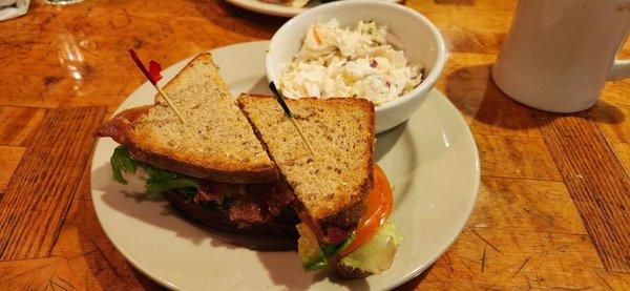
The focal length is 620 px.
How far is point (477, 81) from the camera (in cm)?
55.2
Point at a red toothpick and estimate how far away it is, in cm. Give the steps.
Position in the image: (154, 80)
Edges: (132, 49), (185, 122)
Apparent span = √((185 - 132)² + (122 - 49)²) = 90 px
True span ≈ 5.9 cm
Distance = focal length × true span / apparent span = 620 × 5.9 / 90 = 40.6 cm
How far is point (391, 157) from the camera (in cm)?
46.1
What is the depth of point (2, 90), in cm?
52.4
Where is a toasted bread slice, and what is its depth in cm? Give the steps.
Position in the image: (202, 131)
Edges: (145, 108), (275, 171)
Apparent span = √((275 - 145)² + (171 - 108)²) = 144 px
True span ≈ 9.7 cm
Distance = focal length × true span / apparent span = 620 × 9.7 / 144 = 41.8 cm
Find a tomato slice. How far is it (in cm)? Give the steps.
Position in the image: (373, 210)
Edges: (343, 255), (386, 177)
Apparent span = √((386 - 343)² + (255 - 177)²) = 89 px
True span ≈ 5.7 cm
Distance = focal length × true span / apparent span = 620 × 5.7 / 89 = 39.7 cm
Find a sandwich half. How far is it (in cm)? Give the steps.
Position in the image: (203, 157)
Edges: (142, 106), (293, 234)
Apparent span = √((293 - 142)² + (234 - 106)²) = 198 px
True span ≈ 13.0 cm
Distance = focal length × true span / apparent span = 620 × 13.0 / 198 = 40.7 cm
